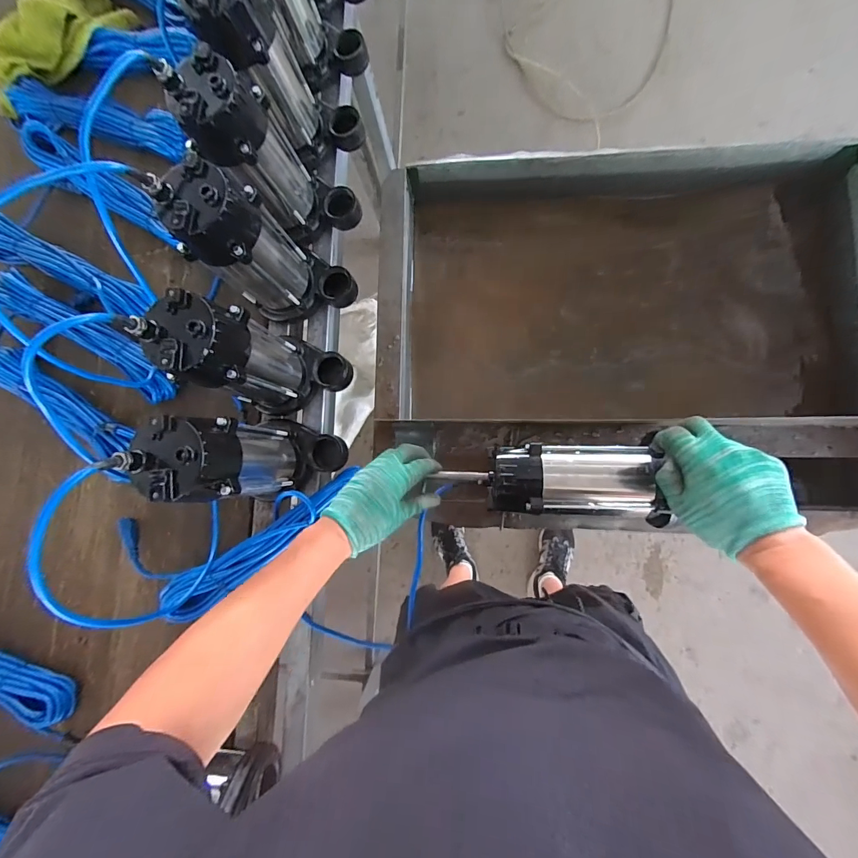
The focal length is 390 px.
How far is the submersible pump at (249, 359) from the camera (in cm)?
50.9
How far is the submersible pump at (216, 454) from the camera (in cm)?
50.3
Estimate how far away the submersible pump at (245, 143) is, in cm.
53.4
